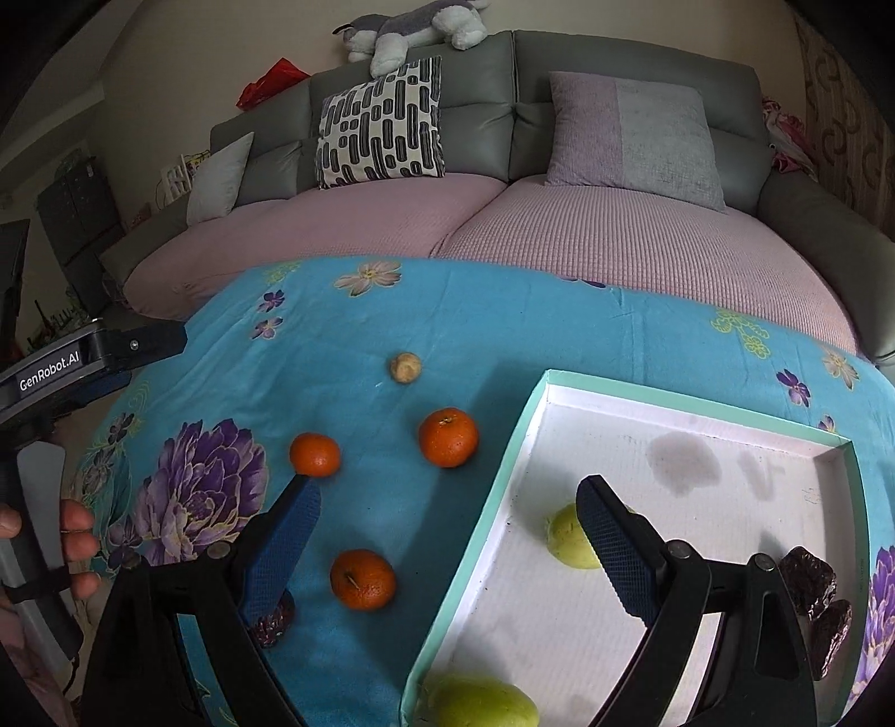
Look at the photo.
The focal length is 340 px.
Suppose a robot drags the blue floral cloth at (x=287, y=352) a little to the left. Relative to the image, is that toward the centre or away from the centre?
away from the centre
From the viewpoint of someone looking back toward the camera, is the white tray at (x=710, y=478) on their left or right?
left
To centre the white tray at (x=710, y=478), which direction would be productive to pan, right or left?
right
